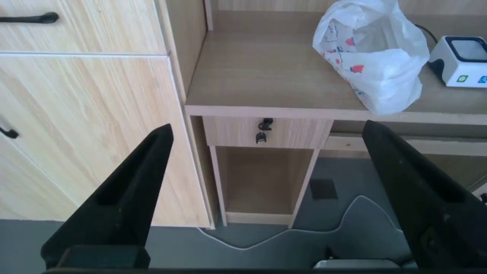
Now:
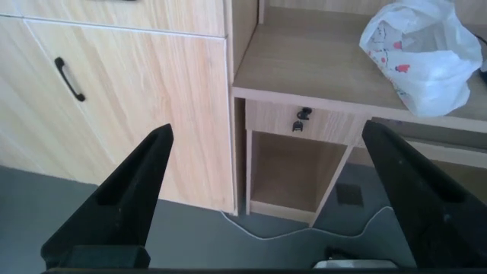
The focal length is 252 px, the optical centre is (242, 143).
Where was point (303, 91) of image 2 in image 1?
[262, 101]
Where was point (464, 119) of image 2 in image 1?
[420, 113]
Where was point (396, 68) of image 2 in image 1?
[351, 69]
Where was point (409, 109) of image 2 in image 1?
[368, 108]
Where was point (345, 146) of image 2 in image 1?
[312, 150]
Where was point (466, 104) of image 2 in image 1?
[419, 98]
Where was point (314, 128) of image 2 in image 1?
[278, 137]
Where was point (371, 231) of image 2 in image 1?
[348, 223]
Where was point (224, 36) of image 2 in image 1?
[167, 54]
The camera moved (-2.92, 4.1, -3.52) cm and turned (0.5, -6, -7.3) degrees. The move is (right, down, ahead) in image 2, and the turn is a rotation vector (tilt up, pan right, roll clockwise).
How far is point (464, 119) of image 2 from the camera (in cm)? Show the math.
In image 1: (420, 113)
Lens distortion: small
With the camera's turn undone = (420, 113) rotated by (-0.5, 6, 7.3) degrees = (465, 139)
Disparity in y = 139 - 119 = 20 px
Pixels from centre = 139 - 143 = -4 px
Depth = (focal length * move down - pixels from centre * move ahead) / disparity = (252 * 4.1 - (-4) * (-3.52)) / 20 = (1033.2 - 14.08) / 20 = 1019.12 / 20 = 51.0 cm
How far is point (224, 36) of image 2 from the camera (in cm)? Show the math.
In image 1: (167, 54)
Lens distortion: small
With the camera's turn undone = (167, 54) rotated by (-0.5, 6, 7.3) degrees = (206, 52)
Disparity in x = 206 - 224 = -18 px
Pixels from centre = 206 - 242 = -36 px
Depth = (focal length * move right - pixels from centre * move ahead) / disparity = (252 * (-2.92) - (-36) * (-3.52)) / (-18) = (-735.84 - 126.72) / (-18) = -862.56 / (-18) = 47.9 cm
